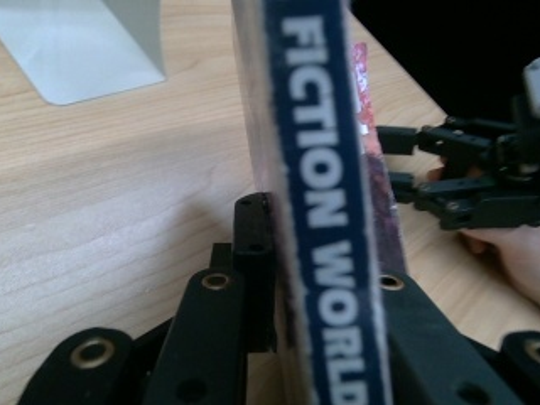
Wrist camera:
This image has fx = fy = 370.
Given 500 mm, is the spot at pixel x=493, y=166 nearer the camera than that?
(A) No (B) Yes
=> (B)
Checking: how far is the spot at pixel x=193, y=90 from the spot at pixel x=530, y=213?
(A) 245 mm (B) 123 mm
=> (A)
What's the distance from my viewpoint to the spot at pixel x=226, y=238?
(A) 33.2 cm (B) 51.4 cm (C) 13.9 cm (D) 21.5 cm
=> (D)
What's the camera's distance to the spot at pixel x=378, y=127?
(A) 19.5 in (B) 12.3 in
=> (B)
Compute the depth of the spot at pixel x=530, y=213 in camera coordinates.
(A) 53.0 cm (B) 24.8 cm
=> (B)
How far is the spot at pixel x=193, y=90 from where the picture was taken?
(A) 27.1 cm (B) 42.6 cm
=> (A)
